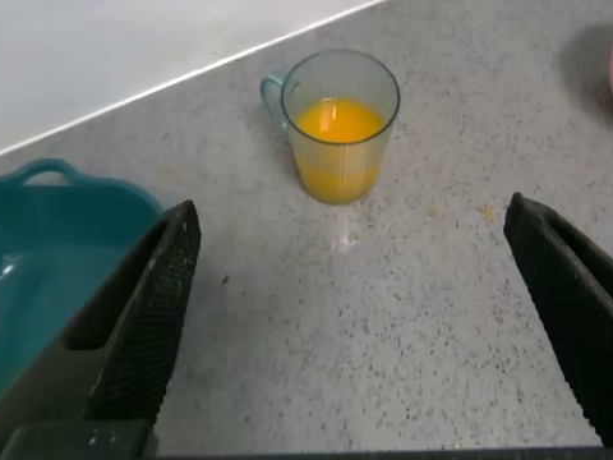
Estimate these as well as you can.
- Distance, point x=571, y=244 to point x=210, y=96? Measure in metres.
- 0.396 m
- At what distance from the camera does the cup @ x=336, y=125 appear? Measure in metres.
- 0.338 m
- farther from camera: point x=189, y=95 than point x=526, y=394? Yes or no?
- yes
